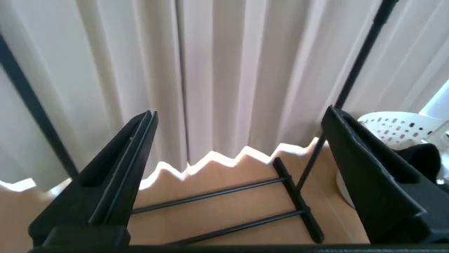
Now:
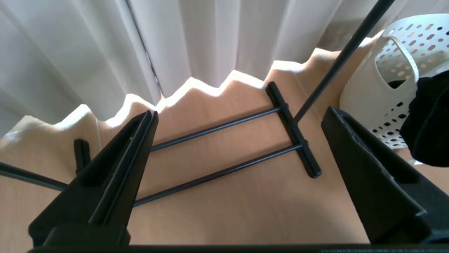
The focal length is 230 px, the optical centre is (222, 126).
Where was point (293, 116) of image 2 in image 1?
[296, 184]
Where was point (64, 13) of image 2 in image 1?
[140, 94]
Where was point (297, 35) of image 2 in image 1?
[296, 122]
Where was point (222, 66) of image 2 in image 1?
[239, 138]
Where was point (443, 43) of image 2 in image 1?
[409, 133]
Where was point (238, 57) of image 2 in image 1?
[250, 136]
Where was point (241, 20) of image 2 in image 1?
[254, 108]
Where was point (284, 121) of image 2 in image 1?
[289, 190]
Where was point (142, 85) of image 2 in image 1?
[176, 149]
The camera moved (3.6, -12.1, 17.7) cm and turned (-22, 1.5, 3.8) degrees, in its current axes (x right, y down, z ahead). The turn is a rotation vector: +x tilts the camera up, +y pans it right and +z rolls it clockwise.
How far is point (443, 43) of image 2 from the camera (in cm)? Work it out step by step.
Match in image 1: (409, 133)
Lens distortion: small
Without the rotation = (409, 133) rotated by (22, -1.5, -3.8) degrees = (410, 29)
Shift in x = 410 − 443 = -33 px
Pixels from centre = 410 − 222 = 188 px
Depth = (focal length × move right − pixels from centre × move ahead) / shift = (230 × 3.6 − 188 × 17.7) / (-33) = (828 − 3327.6) / (-33) = -2499.6 / (-33) = 75.7 cm
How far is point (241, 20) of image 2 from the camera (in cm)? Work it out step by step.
Match in image 1: (254, 108)
Lens distortion: small
Without the rotation = (254, 108) rotated by (22, -1.5, -3.8) degrees = (247, 10)
Shift in y = 10 − 20 = -10 px
Pixels from centre = 10 − 126 = -116 px
Depth = (focal length × move down − pixels from centre × move ahead) / shift = (230 × (-12.1) − (-116) × 17.7) / (-10) = (-2783 − (-2053.2)) / (-10) = -729.8 / (-10) = 73.0 cm
